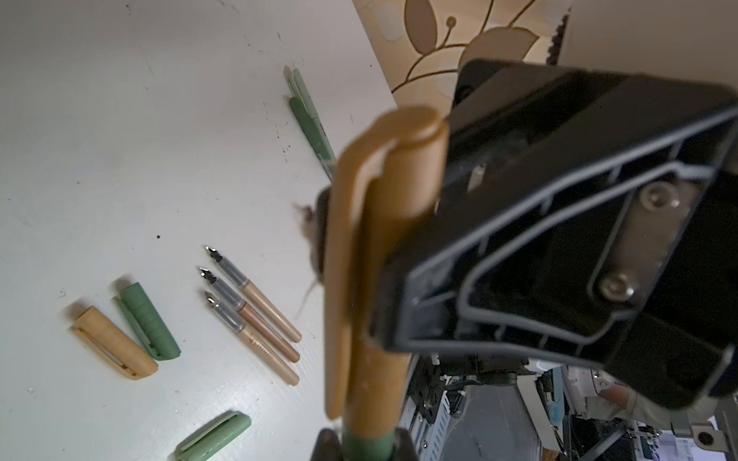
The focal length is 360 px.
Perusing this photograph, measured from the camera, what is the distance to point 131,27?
0.977ft

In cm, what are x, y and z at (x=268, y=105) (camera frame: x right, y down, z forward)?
(-11.4, -13.1, 40.4)

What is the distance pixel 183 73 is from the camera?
0.33 m

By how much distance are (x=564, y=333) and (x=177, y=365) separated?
0.893ft

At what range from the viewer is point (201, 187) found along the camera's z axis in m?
0.31

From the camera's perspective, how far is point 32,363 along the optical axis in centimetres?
19.9

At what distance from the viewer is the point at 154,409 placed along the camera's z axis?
0.792 ft

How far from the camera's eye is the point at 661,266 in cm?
8.1

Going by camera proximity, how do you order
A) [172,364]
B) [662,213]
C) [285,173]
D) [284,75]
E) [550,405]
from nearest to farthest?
[662,213] < [172,364] < [285,173] < [284,75] < [550,405]

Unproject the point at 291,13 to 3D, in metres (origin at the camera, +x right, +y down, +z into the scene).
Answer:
(-0.103, -0.266, 0.478)

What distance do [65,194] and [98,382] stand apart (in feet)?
0.39

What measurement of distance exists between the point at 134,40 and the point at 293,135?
0.562 feet

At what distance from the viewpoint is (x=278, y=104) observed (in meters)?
0.42

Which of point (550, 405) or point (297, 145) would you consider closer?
point (297, 145)

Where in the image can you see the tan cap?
[379,237]

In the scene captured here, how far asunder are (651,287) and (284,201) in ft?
1.14

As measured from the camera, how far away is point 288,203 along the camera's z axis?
15.53 inches

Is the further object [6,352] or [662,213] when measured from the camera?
[6,352]
